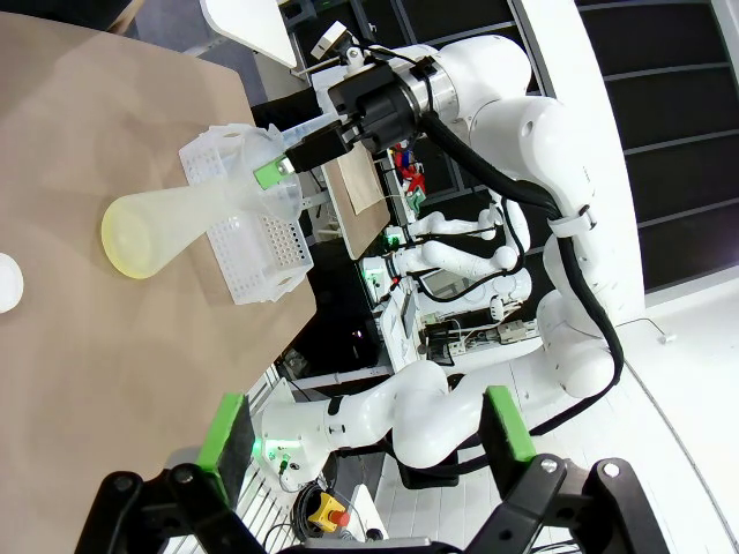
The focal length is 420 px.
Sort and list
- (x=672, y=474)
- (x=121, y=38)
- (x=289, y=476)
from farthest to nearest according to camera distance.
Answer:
(x=672, y=474)
(x=289, y=476)
(x=121, y=38)

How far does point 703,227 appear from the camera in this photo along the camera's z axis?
3.936 metres

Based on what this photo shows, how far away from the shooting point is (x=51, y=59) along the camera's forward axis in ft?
1.120

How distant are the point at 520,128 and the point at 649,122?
15.929ft

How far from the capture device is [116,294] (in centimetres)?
41.6

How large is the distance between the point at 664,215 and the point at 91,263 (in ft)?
17.568

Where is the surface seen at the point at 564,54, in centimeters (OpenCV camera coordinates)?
(217.0, -254.1, 377.7)

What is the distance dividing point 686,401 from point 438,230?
2487 millimetres

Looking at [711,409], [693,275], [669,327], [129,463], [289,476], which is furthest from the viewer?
[693,275]

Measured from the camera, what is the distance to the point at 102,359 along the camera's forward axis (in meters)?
0.375

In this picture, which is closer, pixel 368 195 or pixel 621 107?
pixel 368 195

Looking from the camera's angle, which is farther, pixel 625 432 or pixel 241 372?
pixel 625 432

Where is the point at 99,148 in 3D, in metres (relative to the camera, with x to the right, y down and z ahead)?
(-0.333, -0.169, 0.424)

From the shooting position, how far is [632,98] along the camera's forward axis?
3.721 meters

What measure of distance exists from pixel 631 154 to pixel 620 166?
0.206 meters

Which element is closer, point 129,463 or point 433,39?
point 129,463

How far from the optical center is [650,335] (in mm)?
3705

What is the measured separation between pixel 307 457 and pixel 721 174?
5.549 m

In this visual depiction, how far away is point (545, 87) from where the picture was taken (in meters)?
4.104

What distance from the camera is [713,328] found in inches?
126.89

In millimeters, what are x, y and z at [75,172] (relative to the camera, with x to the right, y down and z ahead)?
(-333, -127, 381)

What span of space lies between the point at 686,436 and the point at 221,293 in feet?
10.566

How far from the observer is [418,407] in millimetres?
723
